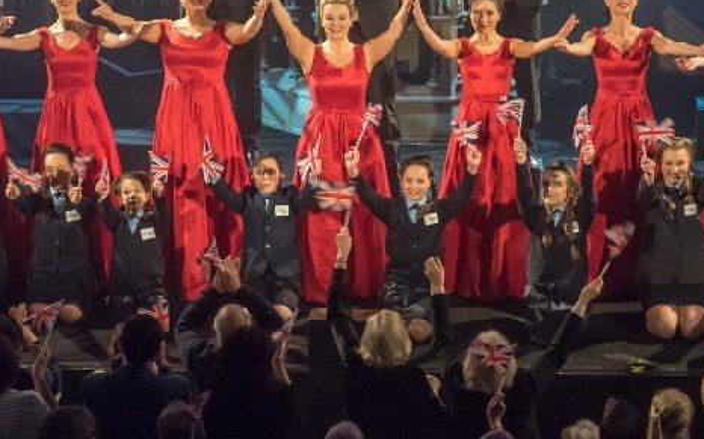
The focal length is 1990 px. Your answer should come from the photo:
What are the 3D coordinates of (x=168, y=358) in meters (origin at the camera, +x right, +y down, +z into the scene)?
(-0.72, 0.54, 7.79)

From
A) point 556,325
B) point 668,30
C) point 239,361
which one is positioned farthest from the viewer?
point 668,30

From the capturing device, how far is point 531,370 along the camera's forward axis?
6.62m

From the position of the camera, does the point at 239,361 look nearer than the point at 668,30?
Yes

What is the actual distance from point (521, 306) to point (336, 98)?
1.16 meters

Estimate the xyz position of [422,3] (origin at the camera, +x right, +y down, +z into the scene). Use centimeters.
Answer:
(34, -106, 971)

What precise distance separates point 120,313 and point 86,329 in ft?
0.49

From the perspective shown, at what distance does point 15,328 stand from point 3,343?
3.69 feet

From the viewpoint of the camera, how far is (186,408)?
543cm

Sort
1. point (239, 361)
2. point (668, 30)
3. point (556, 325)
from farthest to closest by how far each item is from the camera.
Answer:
point (668, 30) → point (556, 325) → point (239, 361)

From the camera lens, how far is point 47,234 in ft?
26.3

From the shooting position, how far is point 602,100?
8251 millimetres

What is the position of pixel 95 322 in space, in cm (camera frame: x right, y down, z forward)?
(-104, 42, 814)

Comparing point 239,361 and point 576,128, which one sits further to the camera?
point 576,128

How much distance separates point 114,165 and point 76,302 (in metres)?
0.73

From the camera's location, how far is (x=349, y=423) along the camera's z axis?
543 cm

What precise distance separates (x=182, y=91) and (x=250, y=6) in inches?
28.1

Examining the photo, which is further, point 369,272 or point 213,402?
point 369,272

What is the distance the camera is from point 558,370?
717cm

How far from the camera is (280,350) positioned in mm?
6714

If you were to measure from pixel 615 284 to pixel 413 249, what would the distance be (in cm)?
94

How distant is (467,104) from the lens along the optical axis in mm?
8176

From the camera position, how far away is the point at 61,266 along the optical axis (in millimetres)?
8044
